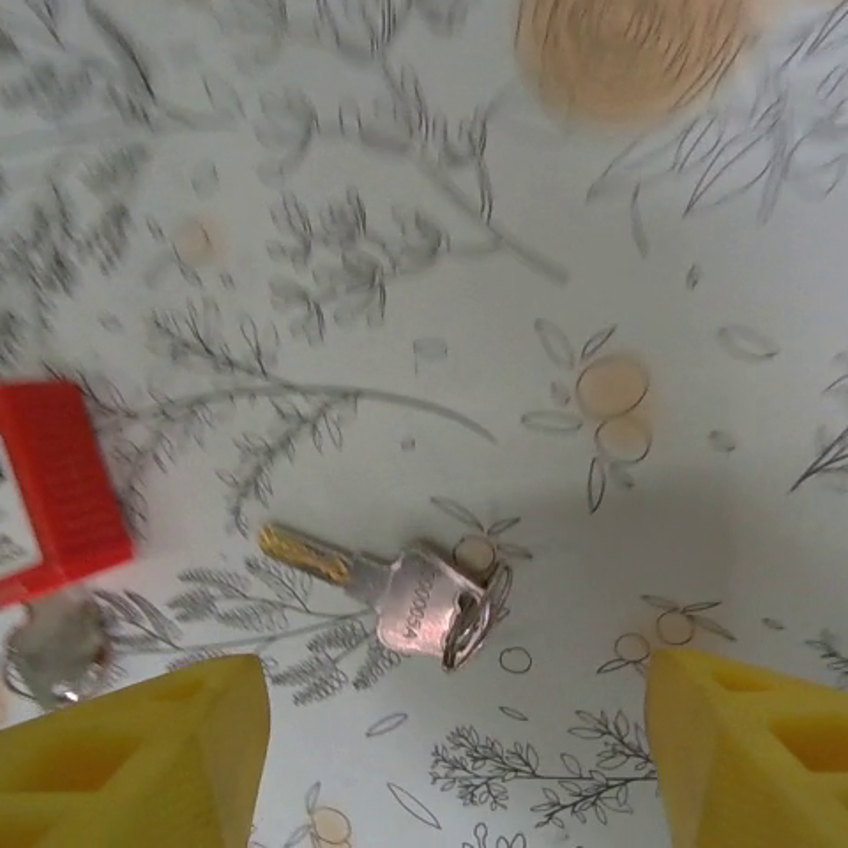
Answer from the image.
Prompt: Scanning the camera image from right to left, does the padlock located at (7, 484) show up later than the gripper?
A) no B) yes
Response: B) yes

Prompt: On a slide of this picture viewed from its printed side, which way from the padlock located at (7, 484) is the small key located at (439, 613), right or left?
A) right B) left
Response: A) right

